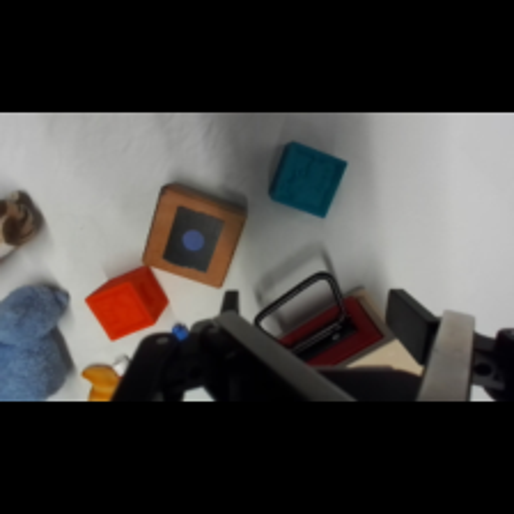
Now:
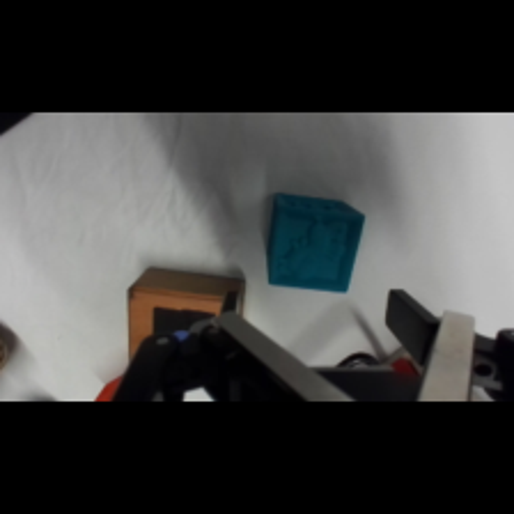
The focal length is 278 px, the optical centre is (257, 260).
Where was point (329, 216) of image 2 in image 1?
[323, 158]
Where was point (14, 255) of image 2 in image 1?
[65, 147]
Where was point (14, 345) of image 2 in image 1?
[40, 226]
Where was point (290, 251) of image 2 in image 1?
[292, 177]
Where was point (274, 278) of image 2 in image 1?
[276, 196]
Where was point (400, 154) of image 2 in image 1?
[378, 137]
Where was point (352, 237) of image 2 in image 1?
[336, 176]
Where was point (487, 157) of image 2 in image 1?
[434, 153]
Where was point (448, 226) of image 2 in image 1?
[401, 198]
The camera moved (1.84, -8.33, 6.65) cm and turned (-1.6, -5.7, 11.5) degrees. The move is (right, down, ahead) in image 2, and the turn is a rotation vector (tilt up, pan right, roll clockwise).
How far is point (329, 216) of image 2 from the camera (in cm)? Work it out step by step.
In image 1: (323, 158)
Lens distortion: small
With the camera's turn undone = (323, 158) rotated by (1.6, 5.7, -11.5) degrees = (330, 132)
Disparity in y = 132 - 216 = -84 px
Pixels from centre = 132 - 260 = -128 px
Depth = (focal length * move down - pixels from centre * move ahead) / disparity = (278 * (-8.33) - (-128) * 6.65) / (-84) = (-2315.74 - (-851.2)) / (-84) = -1464.54 / (-84) = 17.4 cm
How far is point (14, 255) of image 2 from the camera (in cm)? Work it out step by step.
In image 1: (65, 147)
Lens distortion: small
With the camera's turn undone = (65, 147) rotated by (1.6, 5.7, -11.5) degrees = (84, 181)
Disparity in y = 181 - 255 = -74 px
Pixels from centre = 181 - 260 = -79 px
Depth = (focal length * move down - pixels from centre * move ahead) / disparity = (278 * (-8.33) - (-79) * 6.65) / (-74) = (-2315.74 - (-525.35)) / (-74) = -1790.39 / (-74) = 24.2 cm
